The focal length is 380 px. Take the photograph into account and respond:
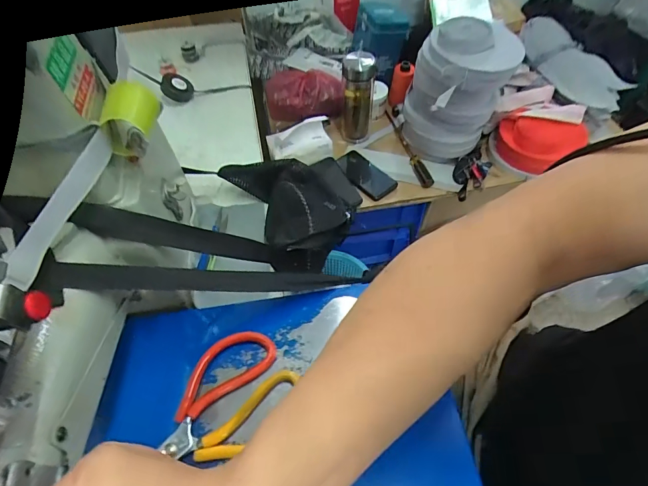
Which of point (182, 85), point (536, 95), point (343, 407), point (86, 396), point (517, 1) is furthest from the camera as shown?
point (536, 95)

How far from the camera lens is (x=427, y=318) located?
23.1 cm

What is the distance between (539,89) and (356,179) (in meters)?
0.573

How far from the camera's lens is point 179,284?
0.341 meters

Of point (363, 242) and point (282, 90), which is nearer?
point (282, 90)

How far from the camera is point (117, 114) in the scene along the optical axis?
0.311 meters

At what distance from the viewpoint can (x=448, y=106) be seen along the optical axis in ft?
2.679

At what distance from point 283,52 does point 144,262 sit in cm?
108.4

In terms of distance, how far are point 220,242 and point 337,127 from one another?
695mm

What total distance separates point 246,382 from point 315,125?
681 millimetres

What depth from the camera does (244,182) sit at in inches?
21.41

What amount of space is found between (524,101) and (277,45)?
761 millimetres

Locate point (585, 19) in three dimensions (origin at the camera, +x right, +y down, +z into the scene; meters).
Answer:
(0.778, -0.664, 1.135)

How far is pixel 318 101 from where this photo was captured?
1059mm

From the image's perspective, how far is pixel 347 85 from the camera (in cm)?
92.4

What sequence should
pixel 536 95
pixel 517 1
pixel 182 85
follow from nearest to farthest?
pixel 182 85 < pixel 517 1 < pixel 536 95

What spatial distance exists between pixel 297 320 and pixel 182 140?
0.445 meters

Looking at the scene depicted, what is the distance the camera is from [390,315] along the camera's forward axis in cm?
23.6

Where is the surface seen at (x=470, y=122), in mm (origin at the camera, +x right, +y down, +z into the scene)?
(343, -282, 892)

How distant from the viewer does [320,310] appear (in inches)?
16.04

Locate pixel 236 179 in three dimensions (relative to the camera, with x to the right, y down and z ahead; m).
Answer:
(-0.126, -0.090, 0.547)

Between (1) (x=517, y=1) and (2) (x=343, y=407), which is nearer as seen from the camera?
(2) (x=343, y=407)
